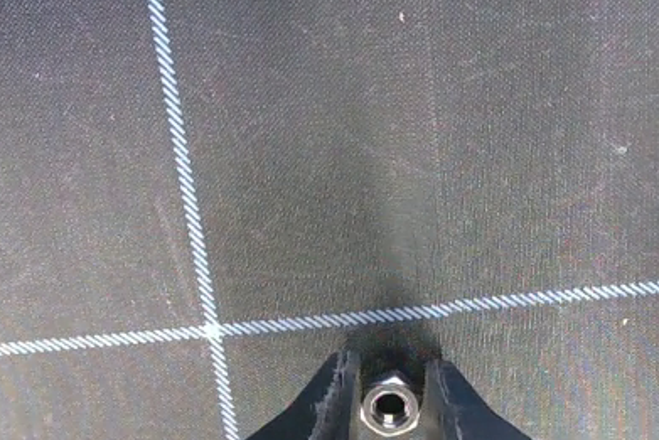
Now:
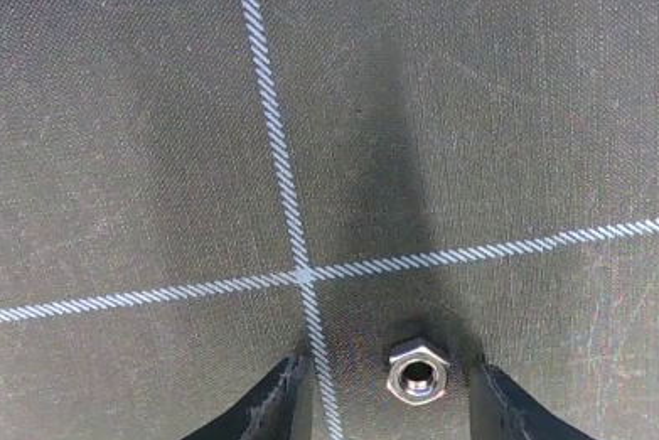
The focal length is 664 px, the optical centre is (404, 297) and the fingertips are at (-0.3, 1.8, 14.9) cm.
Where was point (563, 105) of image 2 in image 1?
[456, 181]
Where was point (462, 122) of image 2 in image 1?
[360, 192]
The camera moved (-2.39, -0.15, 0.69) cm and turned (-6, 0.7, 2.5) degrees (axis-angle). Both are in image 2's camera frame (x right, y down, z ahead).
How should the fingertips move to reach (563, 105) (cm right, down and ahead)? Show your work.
Match in image 1: (456, 181)
Lens distortion: small
With the camera's turn undone = (456, 181) rotated by (6, -0.7, -2.5) degrees = (442, 106)
Parallax in x = 442 − 563 = -121 px
Pixels from centre = 442 − 404 = 38 px
Depth = (focal length × move right − pixels from centre × move ahead) ÷ parallax = (664 × (-2.39) − 38 × 0.69) ÷ (-121) = (-1586.96 − 26.22) ÷ (-121) = -1613.18 ÷ (-121) = 13.3 cm
Right of the camera = (x − centre x) × depth ÷ focal length = (563 − 404) × 13.3 ÷ 664 = 3.2 cm
Down from the camera = (y − centre y) × depth ÷ focal length = (105 − 297) × 13.3 ÷ 664 = -3.8 cm
Offset = (right, down, depth) − fingertips = (3.2, -3.8, 13.3) − (-0.3, 1.8, 14.9) = (3.5, -5.6, -1.6) cm
Would closing now pinch that exact spot? no
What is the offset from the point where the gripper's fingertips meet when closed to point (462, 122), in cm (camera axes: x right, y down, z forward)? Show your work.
Match in image 1: (360, 192)
Lens distortion: small
With the camera's turn undone = (360, 192) rotated by (6, -0.7, -2.5) degrees = (345, 121)
Parallax in x = 345 − 462 = -117 px
Pixels from centre = 345 − 404 = -59 px
Depth = (focal length × move right − pixels from centre × move ahead) ÷ parallax = (664 × (-2.39) − (-59) × 0.69) ÷ (-117) = (-1586.96 − (-40.71)) ÷ (-117) = -1546.25 ÷ (-117) = 13.2 cm
Right of the camera = (x − centre x) × depth ÷ focal length = (462 − 404) × 13.2 ÷ 664 = 1.2 cm
Down from the camera = (y − centre y) × depth ÷ focal length = (122 − 297) × 13.2 ÷ 664 = -3.5 cm
Offset = (right, down, depth) − fingertips = (1.2, -3.5, 13.2) − (-0.3, 1.8, 14.9) = (1.5, -5.3, -1.7) cm
Would closing now pinch that exact spot? no
